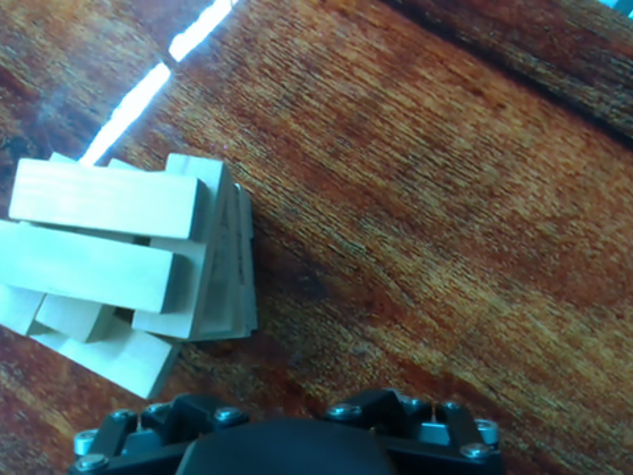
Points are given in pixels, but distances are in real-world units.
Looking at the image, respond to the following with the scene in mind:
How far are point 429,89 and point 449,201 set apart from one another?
6.5cm

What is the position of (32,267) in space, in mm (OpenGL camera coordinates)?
(-114, -12, -236)

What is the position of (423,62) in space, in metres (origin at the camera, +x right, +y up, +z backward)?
(0.061, 0.099, -0.340)

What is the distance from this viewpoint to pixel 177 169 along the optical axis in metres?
0.250

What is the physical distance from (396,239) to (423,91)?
0.085 meters

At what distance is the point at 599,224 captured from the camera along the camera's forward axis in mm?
319

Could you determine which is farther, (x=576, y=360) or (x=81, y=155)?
(x=81, y=155)

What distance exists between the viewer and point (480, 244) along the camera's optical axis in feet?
1.060

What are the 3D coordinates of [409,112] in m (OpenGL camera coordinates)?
(0.052, 0.070, -0.337)

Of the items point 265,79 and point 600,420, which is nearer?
point 600,420

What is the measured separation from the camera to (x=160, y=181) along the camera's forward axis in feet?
0.773

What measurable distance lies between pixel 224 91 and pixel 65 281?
0.529 ft

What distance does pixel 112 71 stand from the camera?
358 mm

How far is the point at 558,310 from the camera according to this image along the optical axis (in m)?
0.315

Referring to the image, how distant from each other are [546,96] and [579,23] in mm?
46

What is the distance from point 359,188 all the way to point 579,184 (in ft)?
0.381

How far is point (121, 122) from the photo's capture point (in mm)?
353

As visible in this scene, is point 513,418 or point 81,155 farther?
point 81,155

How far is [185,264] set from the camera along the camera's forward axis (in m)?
0.244

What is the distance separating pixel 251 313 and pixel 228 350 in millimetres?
29

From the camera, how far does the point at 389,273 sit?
1.068 ft
